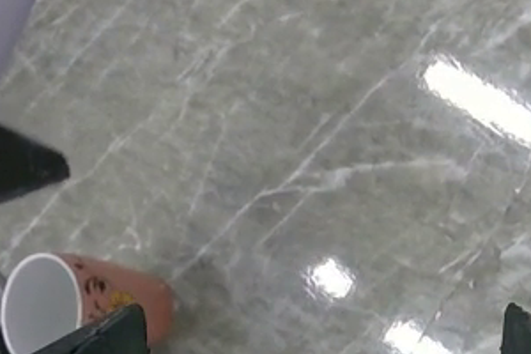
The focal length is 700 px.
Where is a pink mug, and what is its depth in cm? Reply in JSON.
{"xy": [57, 292], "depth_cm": 48.8}
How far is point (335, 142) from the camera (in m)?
0.49
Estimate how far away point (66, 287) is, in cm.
48.5
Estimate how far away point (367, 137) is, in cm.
47.7
